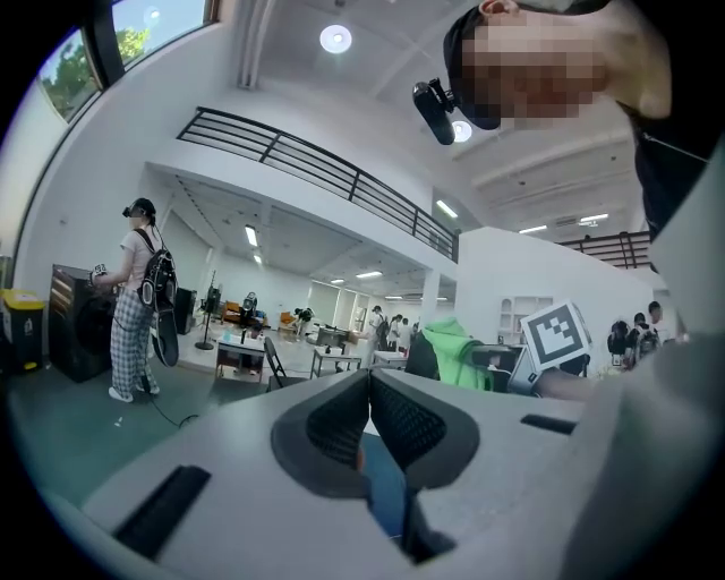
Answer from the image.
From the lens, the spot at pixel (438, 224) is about 3.802 metres away.
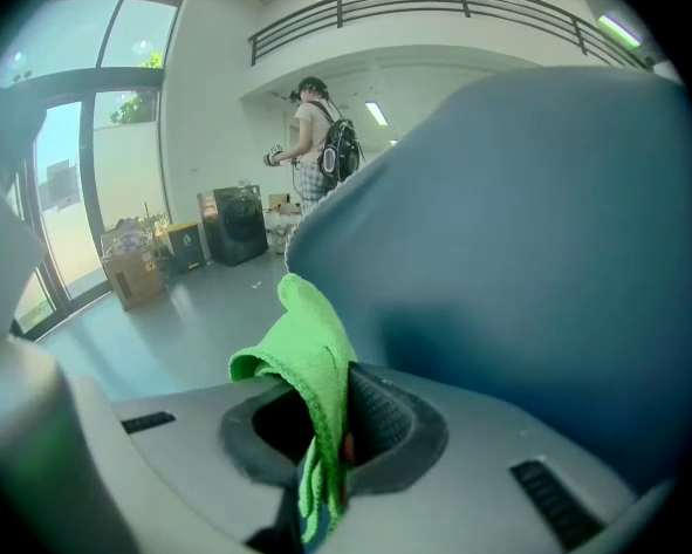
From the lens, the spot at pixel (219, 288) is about 1.335 metres away.
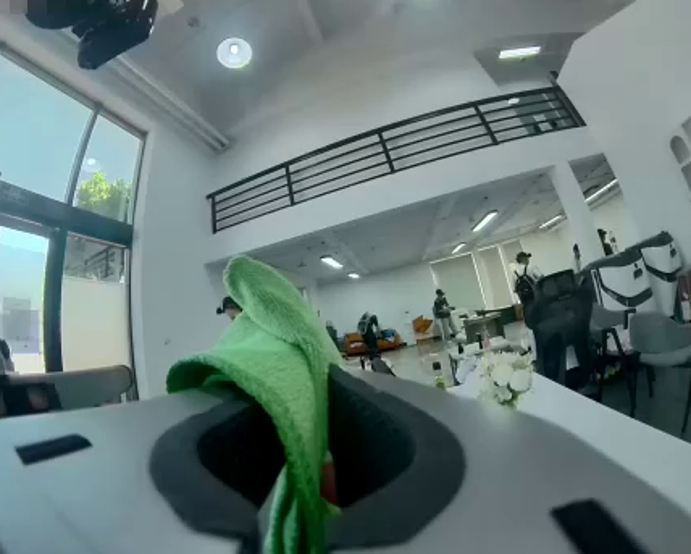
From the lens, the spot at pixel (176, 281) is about 2.885 metres away.
